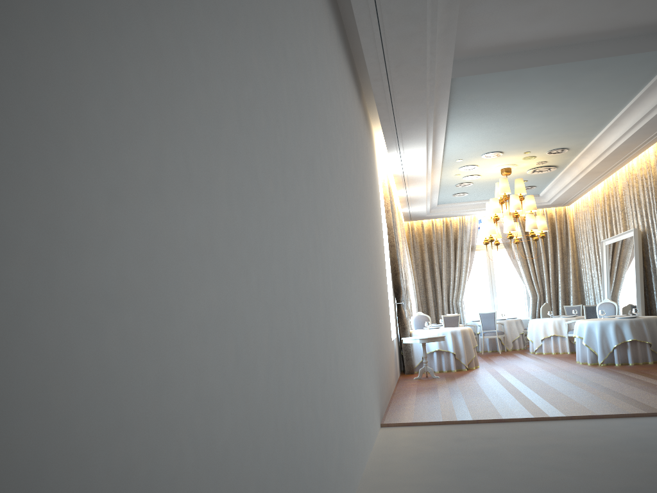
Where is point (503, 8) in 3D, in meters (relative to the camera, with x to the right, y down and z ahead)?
(1.97, -2.68, 6.42)

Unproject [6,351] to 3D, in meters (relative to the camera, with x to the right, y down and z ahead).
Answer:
(-0.49, 0.16, 0.86)

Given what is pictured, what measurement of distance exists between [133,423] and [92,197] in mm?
482

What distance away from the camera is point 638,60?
7492 millimetres

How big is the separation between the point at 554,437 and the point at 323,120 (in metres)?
3.74

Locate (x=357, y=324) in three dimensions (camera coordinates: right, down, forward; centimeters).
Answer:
(26, 71, 519)

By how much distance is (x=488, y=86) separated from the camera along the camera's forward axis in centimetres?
803

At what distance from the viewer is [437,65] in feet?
23.0

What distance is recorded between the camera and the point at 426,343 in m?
11.5

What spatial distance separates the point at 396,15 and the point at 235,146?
3.96 m

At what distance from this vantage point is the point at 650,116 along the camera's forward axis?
9.18 metres

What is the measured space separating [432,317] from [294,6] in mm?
14722

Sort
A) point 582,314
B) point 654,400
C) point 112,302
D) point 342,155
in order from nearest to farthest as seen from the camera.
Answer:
point 112,302 < point 342,155 < point 654,400 < point 582,314

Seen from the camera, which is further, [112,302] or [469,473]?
[469,473]

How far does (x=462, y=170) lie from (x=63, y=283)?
40.6 feet

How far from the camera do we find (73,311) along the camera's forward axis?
1.03 m

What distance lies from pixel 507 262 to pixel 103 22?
79.1 feet

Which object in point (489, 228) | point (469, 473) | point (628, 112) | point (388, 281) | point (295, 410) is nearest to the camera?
point (295, 410)

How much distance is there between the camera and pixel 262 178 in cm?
240

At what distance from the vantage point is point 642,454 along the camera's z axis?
4.65 meters

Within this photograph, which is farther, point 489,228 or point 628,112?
point 489,228

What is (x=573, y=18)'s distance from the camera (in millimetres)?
6749

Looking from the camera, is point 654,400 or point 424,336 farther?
point 424,336
